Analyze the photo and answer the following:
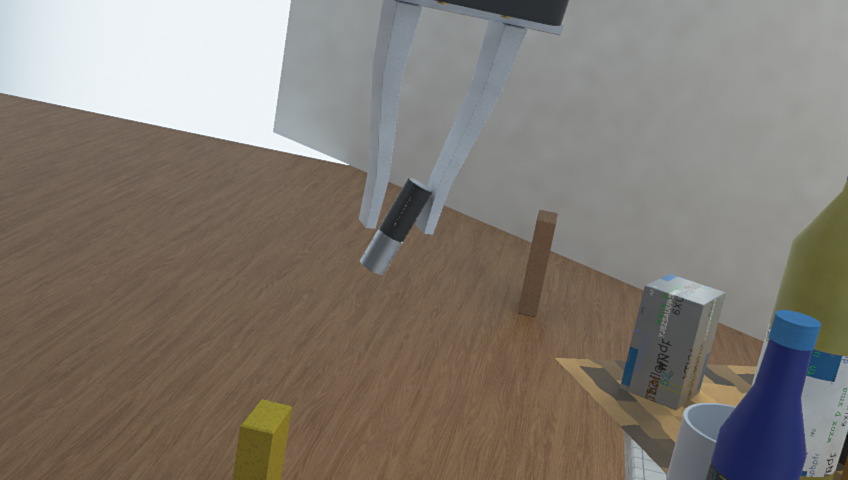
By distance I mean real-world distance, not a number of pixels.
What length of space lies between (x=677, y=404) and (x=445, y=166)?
683 mm

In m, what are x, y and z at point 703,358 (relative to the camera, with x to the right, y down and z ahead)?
(0.302, 0.128, 1.167)

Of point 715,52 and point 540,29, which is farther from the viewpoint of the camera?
point 715,52

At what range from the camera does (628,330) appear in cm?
386.3

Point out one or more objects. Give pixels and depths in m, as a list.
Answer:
- bottle (770, 409): 0.728 m
- battery (396, 226): 0.540 m

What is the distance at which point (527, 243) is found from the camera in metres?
4.756

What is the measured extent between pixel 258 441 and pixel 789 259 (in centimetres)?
144.7

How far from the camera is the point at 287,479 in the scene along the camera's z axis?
245.2 centimetres

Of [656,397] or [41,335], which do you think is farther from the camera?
[41,335]

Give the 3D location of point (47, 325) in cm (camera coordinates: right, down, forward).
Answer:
(-105.8, 24.0, 303.4)

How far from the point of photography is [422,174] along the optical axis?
524.6 centimetres

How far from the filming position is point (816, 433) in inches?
36.66

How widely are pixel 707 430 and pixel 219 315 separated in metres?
2.575

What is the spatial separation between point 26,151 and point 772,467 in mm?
4549

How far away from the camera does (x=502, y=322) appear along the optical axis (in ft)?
12.182

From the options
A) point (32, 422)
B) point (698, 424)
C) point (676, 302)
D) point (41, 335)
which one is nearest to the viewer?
point (698, 424)

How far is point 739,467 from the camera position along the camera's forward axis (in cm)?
73.4

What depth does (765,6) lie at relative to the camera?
391.0cm
